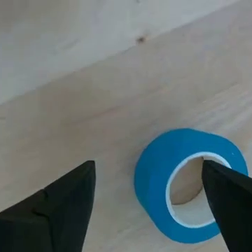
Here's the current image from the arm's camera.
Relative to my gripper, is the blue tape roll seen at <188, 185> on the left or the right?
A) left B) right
B
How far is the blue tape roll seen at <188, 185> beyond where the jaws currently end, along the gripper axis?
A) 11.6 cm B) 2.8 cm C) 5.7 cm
B
